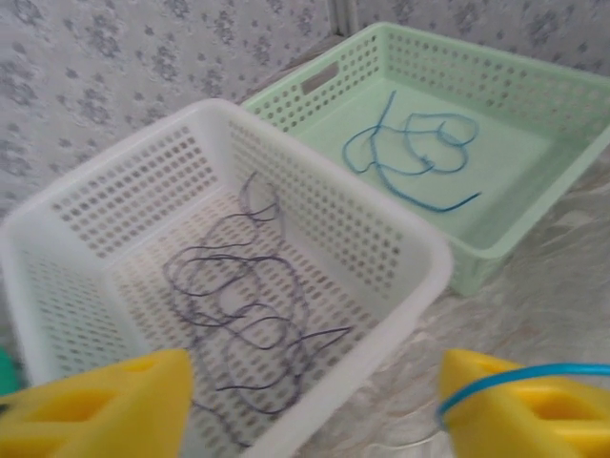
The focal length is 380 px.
> Estimate how far the surface at (556, 208) lies from the pale green basket at (496, 91) in the physical scene.
1: 6.5 inches
2: 3.2 inches
3: 1.6 inches
1
> Which is nearest the camera out of the white basket at (424, 262) and the pale green basket at (496, 91)?
1: the white basket
2: the pale green basket
1
> Checking: how far is the surface at (592, 306) from my camera right now?
1: 12.1 inches
2: 18.5 inches
1
> Find the distance between the surface at (404, 146) and the camera.
1: 37.1 inches
2: 9.2 inches
3: 74.5 inches
4: 18.5 inches
4
